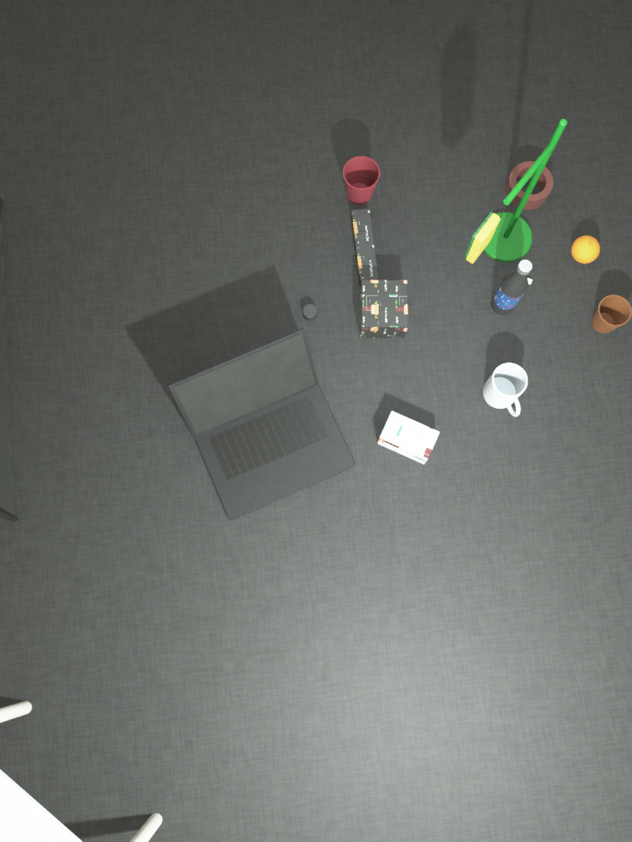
Could you work out the distance between the point at (x=158, y=826) and the mug seen at (x=508, y=385)?
Answer: Roughly 127 centimeters
What is the distance between the cylinder seen at (x=309, y=312) and the point at (x=75, y=146), measured point to point?
Answer: Roughly 78 centimeters
depth of the mug seen at (x=508, y=385)
Answer: Roughly 203 centimeters
How far apart, point to point, are the point at (x=66, y=590) and the box seen at (x=364, y=245)?
Answer: Roughly 110 centimeters
Depth to the box seen at (x=364, y=245), please.
Answer: Roughly 208 centimeters
